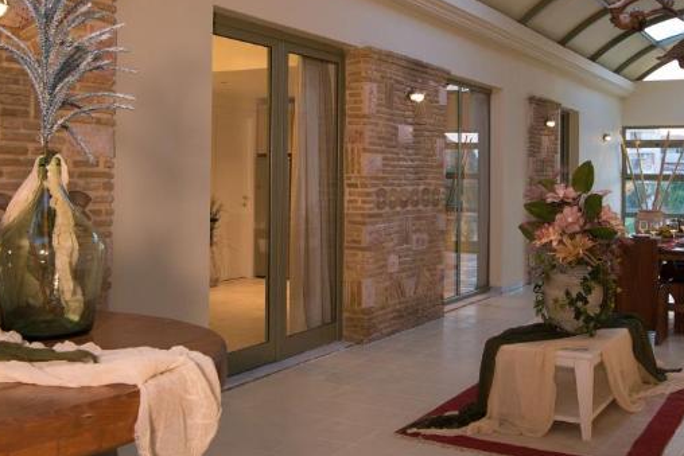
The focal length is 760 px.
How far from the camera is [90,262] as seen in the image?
5.87ft

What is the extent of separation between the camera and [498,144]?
8.58 meters

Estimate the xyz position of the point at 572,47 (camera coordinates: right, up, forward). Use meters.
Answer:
(3.26, 2.55, 10.22)

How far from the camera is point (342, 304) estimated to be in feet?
20.8

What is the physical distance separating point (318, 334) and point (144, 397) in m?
4.95

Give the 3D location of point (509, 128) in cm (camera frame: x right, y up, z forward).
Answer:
(200, 119, 875)

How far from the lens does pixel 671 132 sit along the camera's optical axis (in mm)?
13315

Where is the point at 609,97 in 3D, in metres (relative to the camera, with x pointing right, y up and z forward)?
(4.71, 2.30, 12.74)

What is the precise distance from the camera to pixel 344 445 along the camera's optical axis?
3.98m

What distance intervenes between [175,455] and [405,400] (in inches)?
143

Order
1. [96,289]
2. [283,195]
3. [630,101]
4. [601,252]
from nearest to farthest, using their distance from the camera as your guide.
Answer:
[96,289], [601,252], [283,195], [630,101]

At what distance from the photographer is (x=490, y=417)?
4.11 meters

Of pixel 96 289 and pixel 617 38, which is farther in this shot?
pixel 617 38

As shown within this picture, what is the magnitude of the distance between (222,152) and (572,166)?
7.24 m

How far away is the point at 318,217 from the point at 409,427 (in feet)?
7.54

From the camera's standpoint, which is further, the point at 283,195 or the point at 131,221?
the point at 283,195

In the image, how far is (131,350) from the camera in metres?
1.43

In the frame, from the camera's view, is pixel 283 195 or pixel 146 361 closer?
pixel 146 361

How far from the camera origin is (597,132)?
39.8 feet

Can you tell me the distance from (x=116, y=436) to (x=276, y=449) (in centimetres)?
284

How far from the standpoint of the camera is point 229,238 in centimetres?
557

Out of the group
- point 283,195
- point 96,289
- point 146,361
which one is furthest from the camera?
point 283,195

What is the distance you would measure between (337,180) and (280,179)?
27.6 inches
